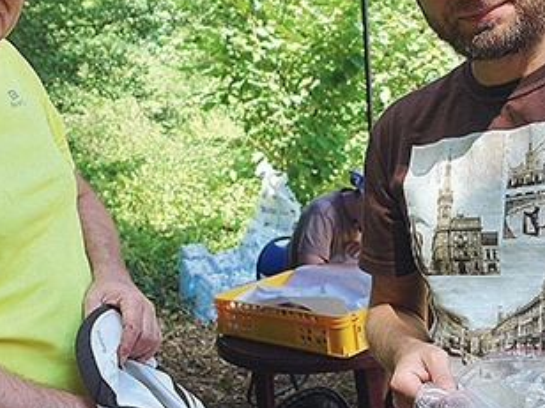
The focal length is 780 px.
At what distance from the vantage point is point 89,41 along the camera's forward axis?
11.0m

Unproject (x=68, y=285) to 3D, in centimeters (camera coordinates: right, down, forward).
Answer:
(-42, 17, 168)

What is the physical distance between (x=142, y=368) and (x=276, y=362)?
159 centimetres

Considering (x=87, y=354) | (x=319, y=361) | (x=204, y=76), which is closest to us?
(x=87, y=354)

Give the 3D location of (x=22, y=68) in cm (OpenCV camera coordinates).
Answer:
(-57, -31, 187)

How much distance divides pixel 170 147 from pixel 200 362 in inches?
231

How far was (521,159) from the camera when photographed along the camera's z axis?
1.32 metres

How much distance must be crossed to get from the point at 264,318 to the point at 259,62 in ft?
18.4

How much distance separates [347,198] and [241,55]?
4144 mm

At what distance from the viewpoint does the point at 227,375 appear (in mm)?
5612

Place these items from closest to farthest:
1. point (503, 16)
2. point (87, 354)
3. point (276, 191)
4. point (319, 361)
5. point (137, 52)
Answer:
1. point (503, 16)
2. point (87, 354)
3. point (319, 361)
4. point (276, 191)
5. point (137, 52)

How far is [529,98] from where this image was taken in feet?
4.34

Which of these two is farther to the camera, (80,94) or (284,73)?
(80,94)

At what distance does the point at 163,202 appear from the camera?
986 cm

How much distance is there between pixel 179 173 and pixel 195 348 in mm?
4673

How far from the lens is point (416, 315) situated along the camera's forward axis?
164 centimetres

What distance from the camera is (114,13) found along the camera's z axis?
11.6 m

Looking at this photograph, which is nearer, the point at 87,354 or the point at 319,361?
the point at 87,354

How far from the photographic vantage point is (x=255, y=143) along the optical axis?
9.03 m

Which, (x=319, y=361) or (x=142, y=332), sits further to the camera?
(x=319, y=361)

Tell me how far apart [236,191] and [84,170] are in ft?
6.37

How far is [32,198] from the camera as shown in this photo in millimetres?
1598

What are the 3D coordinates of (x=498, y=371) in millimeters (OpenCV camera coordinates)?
(359, 268, 1204)
